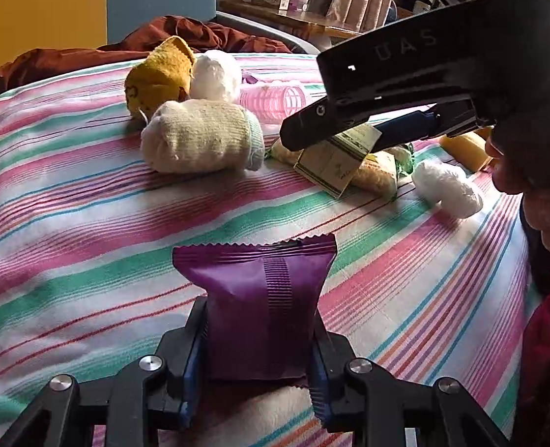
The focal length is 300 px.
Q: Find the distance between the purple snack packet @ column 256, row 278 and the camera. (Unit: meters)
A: 0.097
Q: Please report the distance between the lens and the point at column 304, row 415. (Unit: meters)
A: 0.101
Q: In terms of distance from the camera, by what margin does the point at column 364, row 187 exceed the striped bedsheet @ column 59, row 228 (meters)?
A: 0.088
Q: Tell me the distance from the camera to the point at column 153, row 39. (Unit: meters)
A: 0.455
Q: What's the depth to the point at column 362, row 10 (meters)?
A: 1.328
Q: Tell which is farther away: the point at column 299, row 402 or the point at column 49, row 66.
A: point at column 49, row 66
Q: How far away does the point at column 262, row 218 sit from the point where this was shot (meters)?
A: 0.177
